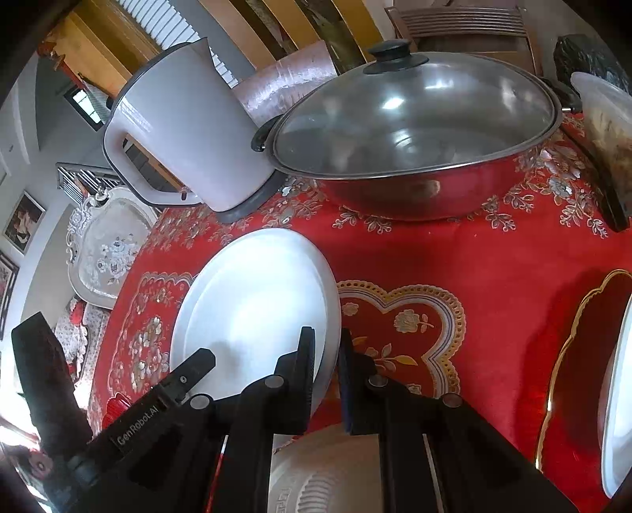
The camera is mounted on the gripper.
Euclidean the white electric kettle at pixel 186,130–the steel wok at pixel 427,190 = 255 mm.
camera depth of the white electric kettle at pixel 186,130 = 208 mm.
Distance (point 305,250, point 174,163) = 234 mm.
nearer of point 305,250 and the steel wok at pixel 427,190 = The steel wok at pixel 427,190.
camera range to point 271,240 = 168 mm.
